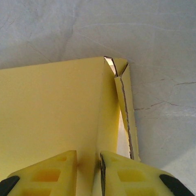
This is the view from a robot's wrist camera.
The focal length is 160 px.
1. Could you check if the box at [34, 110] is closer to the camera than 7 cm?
no
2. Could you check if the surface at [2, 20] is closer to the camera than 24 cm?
yes
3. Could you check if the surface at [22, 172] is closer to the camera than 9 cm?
yes
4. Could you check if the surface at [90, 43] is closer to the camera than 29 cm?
yes
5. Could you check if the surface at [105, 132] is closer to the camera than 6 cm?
no
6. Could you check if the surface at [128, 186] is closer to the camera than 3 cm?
no
